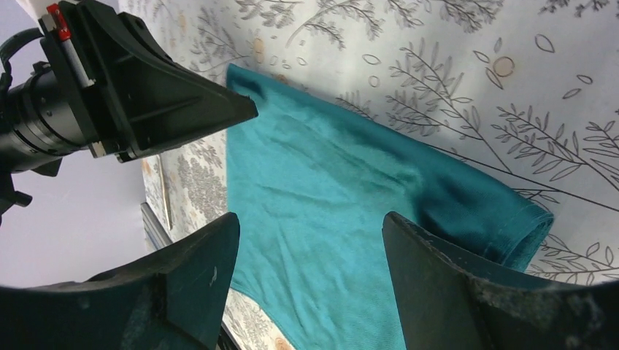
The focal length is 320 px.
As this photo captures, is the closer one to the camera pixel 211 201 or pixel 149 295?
pixel 149 295

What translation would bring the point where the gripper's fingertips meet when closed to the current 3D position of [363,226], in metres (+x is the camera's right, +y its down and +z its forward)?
(0.032, 0.011, 0.047)

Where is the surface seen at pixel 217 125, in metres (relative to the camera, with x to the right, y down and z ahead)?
(-0.064, -0.036, 0.212)

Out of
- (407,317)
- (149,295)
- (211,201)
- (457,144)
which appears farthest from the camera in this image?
(211,201)

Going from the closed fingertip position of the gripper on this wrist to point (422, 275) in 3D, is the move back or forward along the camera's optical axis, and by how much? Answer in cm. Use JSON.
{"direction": "back", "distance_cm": 5.3}

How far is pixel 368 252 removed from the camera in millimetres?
200

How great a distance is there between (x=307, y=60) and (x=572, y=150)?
5.73 inches

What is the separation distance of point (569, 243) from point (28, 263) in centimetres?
84.2

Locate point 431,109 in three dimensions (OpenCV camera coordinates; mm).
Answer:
(55, -32, 147)

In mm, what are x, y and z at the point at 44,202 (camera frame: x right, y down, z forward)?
(-500, 44, 581)

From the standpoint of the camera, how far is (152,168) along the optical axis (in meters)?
0.554

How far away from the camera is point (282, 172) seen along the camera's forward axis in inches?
9.64

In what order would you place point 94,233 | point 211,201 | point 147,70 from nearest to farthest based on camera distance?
point 147,70, point 211,201, point 94,233

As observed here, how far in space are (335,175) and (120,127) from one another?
5.59 inches

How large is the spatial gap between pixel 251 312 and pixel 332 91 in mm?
300

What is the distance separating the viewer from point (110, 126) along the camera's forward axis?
207 millimetres

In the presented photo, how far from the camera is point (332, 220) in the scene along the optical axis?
8.56 inches

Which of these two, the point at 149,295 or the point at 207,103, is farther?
the point at 207,103

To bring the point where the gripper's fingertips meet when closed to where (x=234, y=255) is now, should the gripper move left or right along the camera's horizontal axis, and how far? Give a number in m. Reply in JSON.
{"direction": "left", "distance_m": 0.033}

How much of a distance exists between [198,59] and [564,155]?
1.004ft

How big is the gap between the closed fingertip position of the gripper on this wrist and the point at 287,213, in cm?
11.1

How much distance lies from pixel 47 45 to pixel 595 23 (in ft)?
0.875

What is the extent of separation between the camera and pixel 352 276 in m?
0.217

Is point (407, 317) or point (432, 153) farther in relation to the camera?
point (432, 153)

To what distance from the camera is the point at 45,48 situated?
189mm

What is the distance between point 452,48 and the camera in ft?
0.438

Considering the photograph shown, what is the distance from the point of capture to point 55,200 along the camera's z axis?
1.948ft
